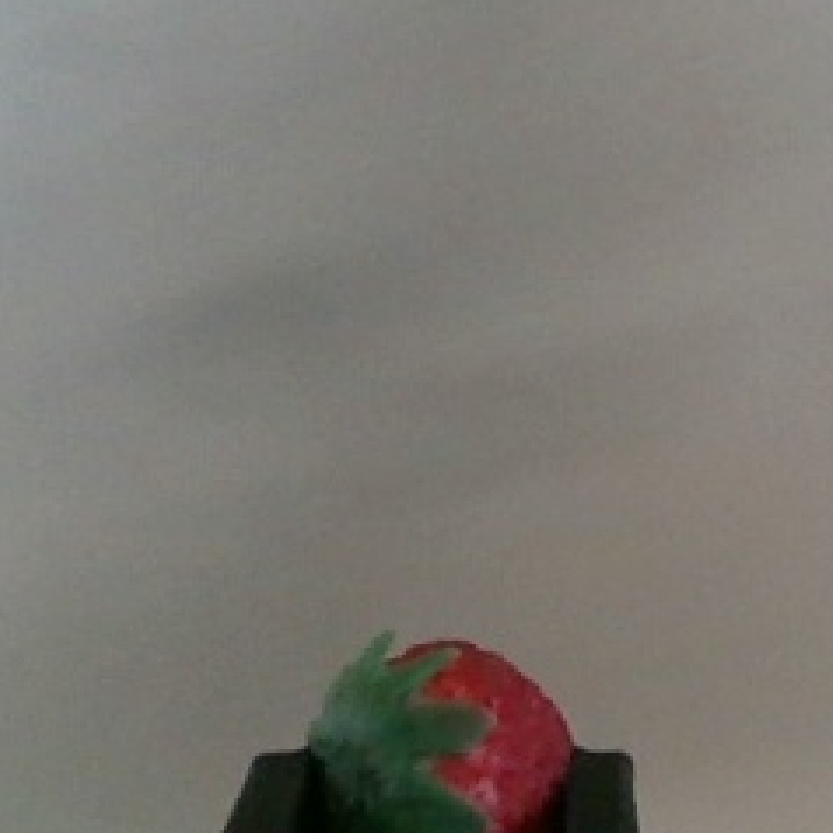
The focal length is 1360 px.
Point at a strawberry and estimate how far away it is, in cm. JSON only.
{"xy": [442, 789], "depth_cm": 14.9}
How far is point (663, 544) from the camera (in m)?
0.342
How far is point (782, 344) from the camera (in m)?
0.313
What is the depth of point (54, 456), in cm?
35.7
